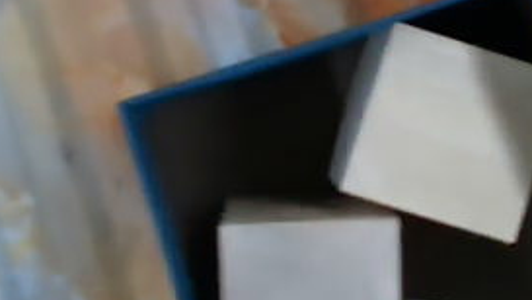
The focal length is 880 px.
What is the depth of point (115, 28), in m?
0.343
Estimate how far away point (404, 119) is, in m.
0.289
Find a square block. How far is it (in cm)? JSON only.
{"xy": [445, 129], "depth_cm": 29.0}
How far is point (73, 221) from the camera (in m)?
0.345
